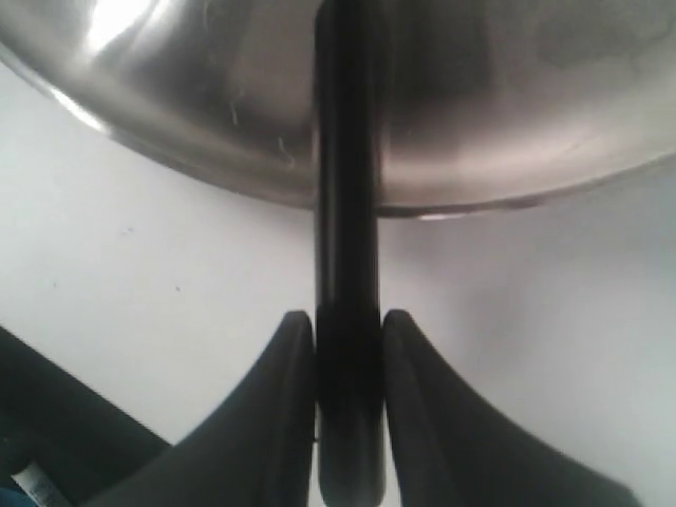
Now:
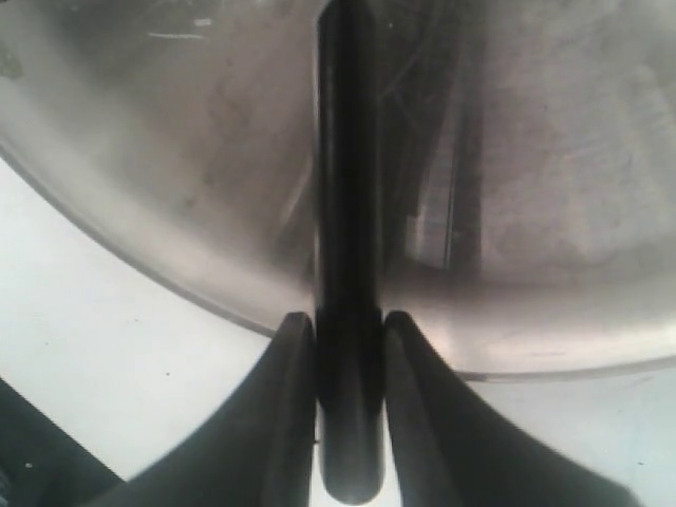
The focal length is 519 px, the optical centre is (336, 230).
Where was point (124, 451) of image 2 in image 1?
[159, 397]
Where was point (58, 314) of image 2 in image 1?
[64, 247]
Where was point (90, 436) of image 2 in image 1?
[123, 388]
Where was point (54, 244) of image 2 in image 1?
[43, 167]
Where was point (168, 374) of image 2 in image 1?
[181, 288]
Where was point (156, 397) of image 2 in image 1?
[176, 320]
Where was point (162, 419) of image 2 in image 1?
[187, 346]
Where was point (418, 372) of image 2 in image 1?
on the gripper
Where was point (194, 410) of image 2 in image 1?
[216, 324]
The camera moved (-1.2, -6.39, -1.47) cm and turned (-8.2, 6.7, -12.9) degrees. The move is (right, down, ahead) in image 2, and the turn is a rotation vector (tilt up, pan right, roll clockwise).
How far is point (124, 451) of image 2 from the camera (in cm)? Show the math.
Same point in image 1: (159, 397)
Lens distortion: small
Without the rotation = (159, 397) rotated by (8.2, -6.7, 12.9) degrees = (69, 274)
Disparity in y = 274 − 451 = -177 px
Pixels from centre = 274 − 230 = 44 px
Depth = (focal length × move down − pixels from centre × move ahead) ÷ disparity = (519 × (-6.39) − 44 × (-1.47)) ÷ (-177) = (-3316.41 − (-64.68)) ÷ (-177) = -3251.73 ÷ (-177) = 18.4 cm
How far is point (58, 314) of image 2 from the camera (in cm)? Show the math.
Same point in image 1: (64, 247)
Lens distortion: small
Without the rotation = (64, 247) rotated by (8.2, -6.7, 12.9) degrees = (-11, 97)
Disparity in y = 97 − 314 = -217 px
Pixels from centre = 97 − 230 = -133 px
Depth = (focal length × move down − pixels from centre × move ahead) ÷ disparity = (519 × (-6.39) − (-133) × (-1.47)) ÷ (-217) = (-3316.41 − 195.51) ÷ (-217) = -3511.92 ÷ (-217) = 16.2 cm
